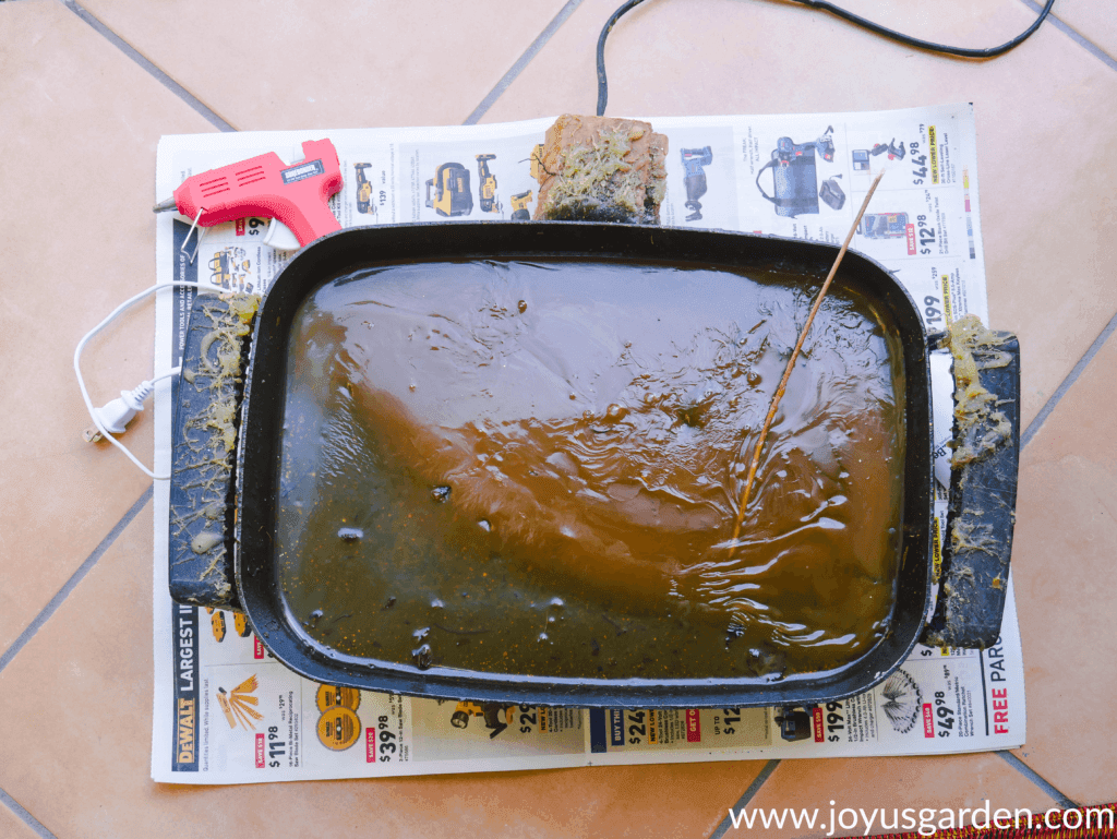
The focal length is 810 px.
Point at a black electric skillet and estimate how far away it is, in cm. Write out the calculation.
Pixel: (250, 477)
Opposite edges: (177, 436), (1015, 504)
Size in the image = √((1015 - 177)² + (504 - 436)²) = 841 px
Real size ≈ 45.9 cm
Distance = focal length × real size / size in the image = 810 × 45.9 / 841 = 44.2 cm
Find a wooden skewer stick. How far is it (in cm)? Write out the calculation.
Pixel: (790, 369)
Opposite edges: (730, 556), (880, 175)
Size in the image = √((880 - 730)² + (556 - 175)²) = 409 px
Real size ≈ 22.2 cm
Distance = focal length × real size / size in the image = 810 × 22.2 / 409 = 44.0 cm
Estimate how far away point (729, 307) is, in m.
0.46
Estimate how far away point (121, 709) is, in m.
0.54
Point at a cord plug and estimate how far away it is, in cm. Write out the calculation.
Pixel: (120, 411)
Opposite edges: (85, 440), (153, 382)
Size in the image = √((153 - 85)² + (440 - 382)²) = 89 px
Real size ≈ 5.9 cm
Distance = focal length × real size / size in the image = 810 × 5.9 / 89 = 53.7 cm
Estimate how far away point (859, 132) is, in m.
0.55
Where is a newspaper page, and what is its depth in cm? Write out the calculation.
Pixel: (506, 186)
Opposite edges: (157, 702), (975, 213)
Size in the image = √((975 - 157)² + (702 - 213)²) = 953 px
Real size ≈ 63.5 cm
Distance = focal length × real size / size in the image = 810 × 63.5 / 953 = 54.0 cm
